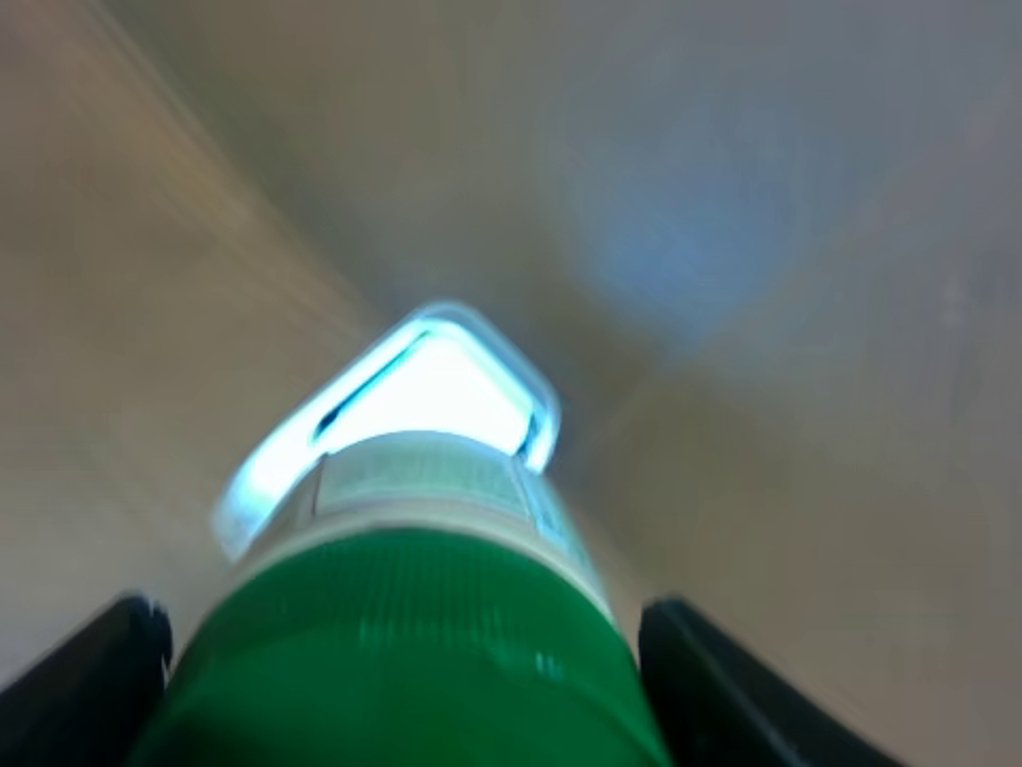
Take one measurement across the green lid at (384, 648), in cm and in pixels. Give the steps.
Real size ~ 5.0 cm
Edges: (187, 650), (624, 646)
Size in pixels = sqrt((624 - 187)**2 + (650 - 646)**2) = 437 px
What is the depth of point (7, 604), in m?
0.287
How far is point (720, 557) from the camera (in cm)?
34.0
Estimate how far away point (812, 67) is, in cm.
20.7
